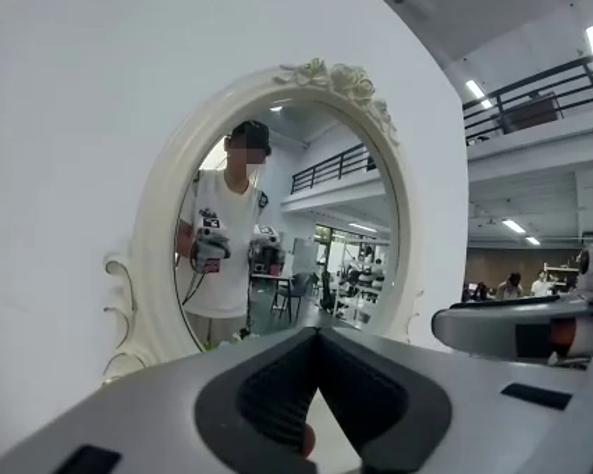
the spot at [163, 291] range from camera ... 25.1 cm
the spot at [505, 178] camera depth ... 170.6 cm
dist the spot at [163, 291] to the spot at [338, 32] ... 61.5 cm
depth separation the spot at [338, 32] to the spot at [400, 86] ... 9.4 cm
depth of the spot at [468, 88] ... 320.7 cm
depth order the spot at [138, 110] vs the spot at [309, 96] - farther ... The spot at [309, 96]
the spot at [138, 110] ↔ the spot at [309, 96] distance ... 27.4 cm
